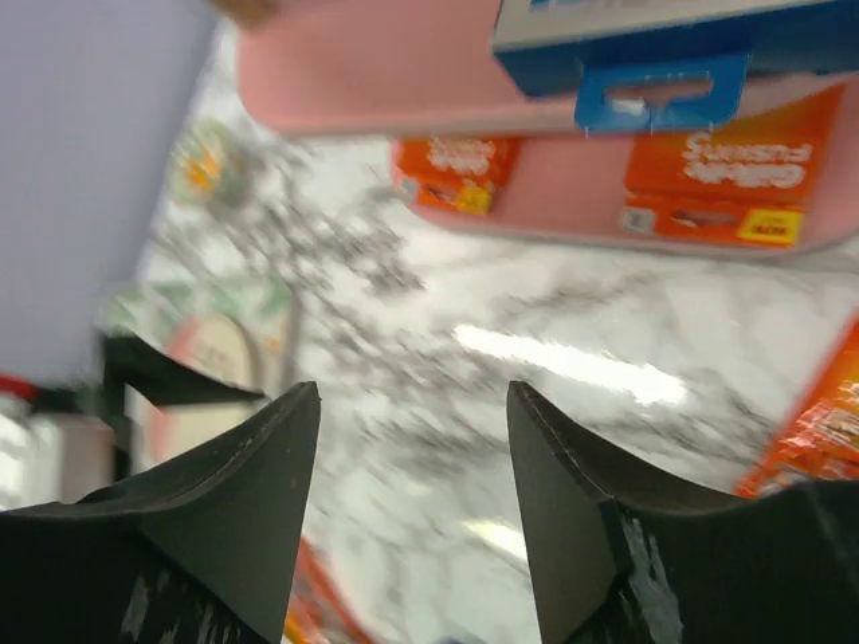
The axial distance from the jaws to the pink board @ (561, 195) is 23.6 centimeters.
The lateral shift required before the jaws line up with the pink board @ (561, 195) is 10.1 centimeters to the right.
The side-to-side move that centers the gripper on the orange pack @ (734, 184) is 17.8 centimeters to the right.
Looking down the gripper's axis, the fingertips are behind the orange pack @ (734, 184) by 16.9 centimeters.
